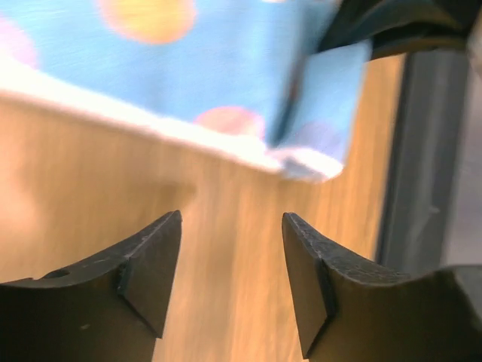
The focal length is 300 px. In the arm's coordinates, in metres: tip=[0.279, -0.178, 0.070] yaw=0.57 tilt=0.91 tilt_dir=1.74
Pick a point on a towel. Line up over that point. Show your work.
Towel: at (227, 78)
Going straight down, the gripper lands at: (194, 203)
Gap right in the picture ~ 0.021 m
Gap up in the picture ~ 0.084 m
Picture right, in the arm's axes = (cos(yaw), sin(yaw)) = (cos(0.57), sin(0.57)) = (0.842, 0.540)
Picture up, in the arm's axes = (-sin(yaw), cos(yaw)) = (-0.540, 0.842)
Move = gap right * picture right + gap up * picture up = 0.021 * (0.842, 0.540) + 0.084 * (-0.540, 0.842) = (-0.028, 0.082) m
Target = tip + move = (0.279, -0.178) + (-0.028, 0.082) = (0.251, -0.096) m
Distance to move = sqrt((-0.028)**2 + 0.082**2) = 0.087 m
Lined up to begin with (within 0.02 m)? 0.087 >= 0.02, so no
